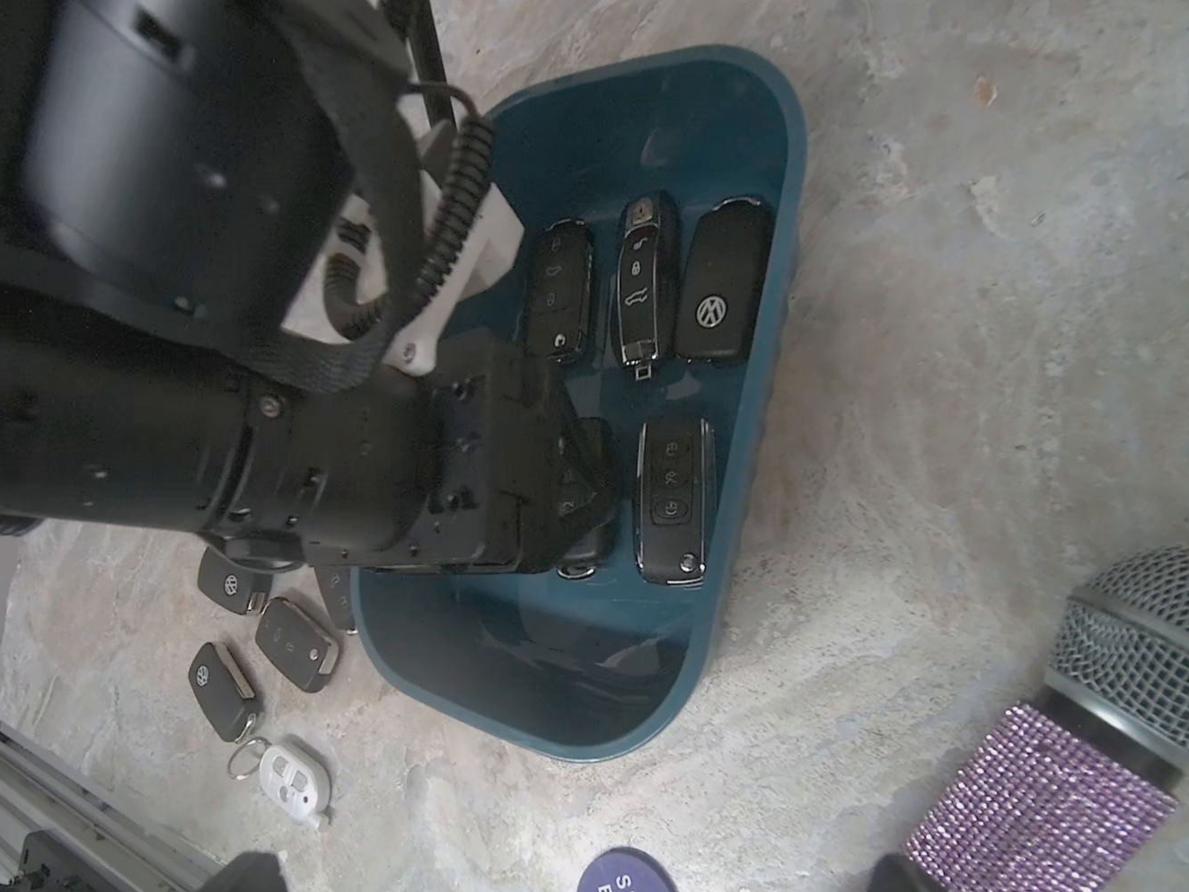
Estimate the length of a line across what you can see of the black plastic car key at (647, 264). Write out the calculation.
True size ≈ 8.1 cm
Edge pixels: (641, 379), (651, 194)
Apparent size = √((651 - 641)² + (379 - 194)²) = 185 px
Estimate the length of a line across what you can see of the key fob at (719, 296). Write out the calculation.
True size ≈ 6.7 cm
Edge pixels: (707, 360), (739, 199)
Apparent size = √((739 - 707)² + (360 - 199)²) = 164 px
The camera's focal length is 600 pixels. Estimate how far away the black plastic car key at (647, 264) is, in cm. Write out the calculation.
Depth = focal length × true size / apparent size = 600 × 8.1 / 185 = 26.3 cm
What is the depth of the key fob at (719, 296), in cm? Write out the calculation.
Depth = focal length × true size / apparent size = 600 × 6.7 / 164 = 24.5 cm
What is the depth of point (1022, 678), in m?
0.21
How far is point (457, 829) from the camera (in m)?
0.31
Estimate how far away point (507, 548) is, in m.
0.19
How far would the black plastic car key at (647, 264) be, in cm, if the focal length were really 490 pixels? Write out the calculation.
Depth = focal length × true size / apparent size = 490 × 8.1 / 185 = 21.5 cm
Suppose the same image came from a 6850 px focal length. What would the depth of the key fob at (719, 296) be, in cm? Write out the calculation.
Depth = focal length × true size / apparent size = 6850 × 6.7 / 164 = 279.8 cm
